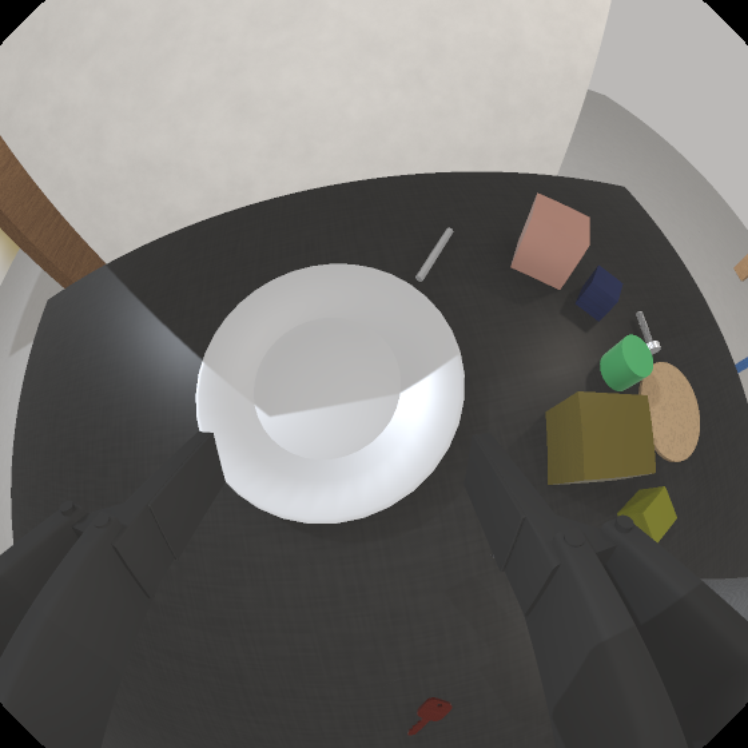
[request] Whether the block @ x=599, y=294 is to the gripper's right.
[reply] Yes.
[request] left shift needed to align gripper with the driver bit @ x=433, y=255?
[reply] No.
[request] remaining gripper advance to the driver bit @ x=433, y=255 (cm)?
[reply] Looks like 18.5 centimeters.
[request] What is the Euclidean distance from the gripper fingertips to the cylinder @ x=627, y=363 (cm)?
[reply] About 21.9 centimeters from the cylinder @ x=627, y=363.
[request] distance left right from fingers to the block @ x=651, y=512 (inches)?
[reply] From here, 8.0 inches to the right.
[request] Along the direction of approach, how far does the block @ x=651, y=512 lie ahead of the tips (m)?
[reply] 0.015 meters ahead.
